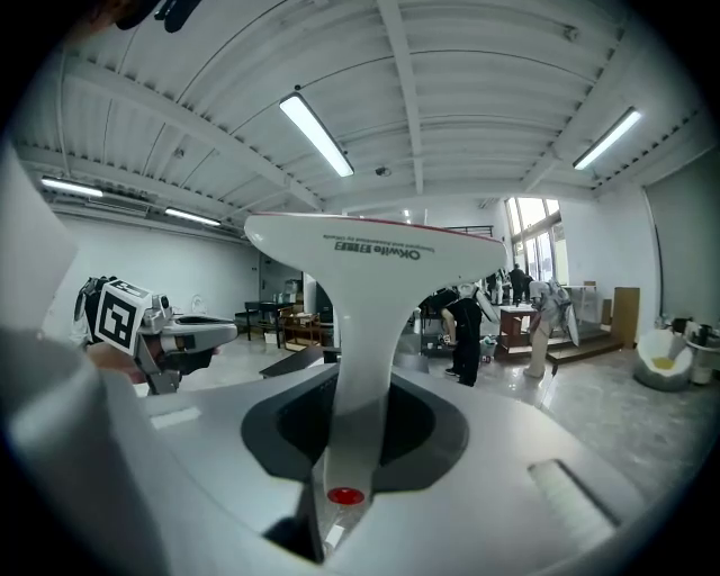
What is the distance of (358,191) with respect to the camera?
2917mm

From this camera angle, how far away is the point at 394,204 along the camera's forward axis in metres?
2.876

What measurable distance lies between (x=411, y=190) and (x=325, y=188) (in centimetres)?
149.2

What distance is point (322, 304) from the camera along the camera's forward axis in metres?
3.580

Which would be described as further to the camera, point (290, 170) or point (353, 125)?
point (290, 170)

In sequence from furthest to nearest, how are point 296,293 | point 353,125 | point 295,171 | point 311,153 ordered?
point 296,293 > point 295,171 > point 311,153 > point 353,125

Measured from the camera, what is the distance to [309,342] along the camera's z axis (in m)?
3.087

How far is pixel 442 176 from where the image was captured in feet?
7.692

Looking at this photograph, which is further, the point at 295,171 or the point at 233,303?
the point at 233,303

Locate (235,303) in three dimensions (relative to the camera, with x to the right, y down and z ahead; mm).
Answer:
(-3913, 618, 4670)

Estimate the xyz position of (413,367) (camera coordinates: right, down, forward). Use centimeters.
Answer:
(29.3, 46.0, 85.9)

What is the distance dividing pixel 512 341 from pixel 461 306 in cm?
134.6

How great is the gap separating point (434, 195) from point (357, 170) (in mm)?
1341

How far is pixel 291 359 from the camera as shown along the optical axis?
0.959 meters

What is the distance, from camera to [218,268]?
4.156m

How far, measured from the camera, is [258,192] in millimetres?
2643

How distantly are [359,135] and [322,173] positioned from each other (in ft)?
3.041

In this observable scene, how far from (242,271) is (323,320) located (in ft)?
11.529

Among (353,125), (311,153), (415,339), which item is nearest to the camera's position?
(353,125)

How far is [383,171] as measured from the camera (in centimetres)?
180.3

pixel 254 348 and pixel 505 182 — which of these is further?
pixel 254 348

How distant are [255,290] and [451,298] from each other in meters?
5.804

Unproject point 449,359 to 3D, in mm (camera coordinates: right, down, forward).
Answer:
(1392, 1182, 2351)
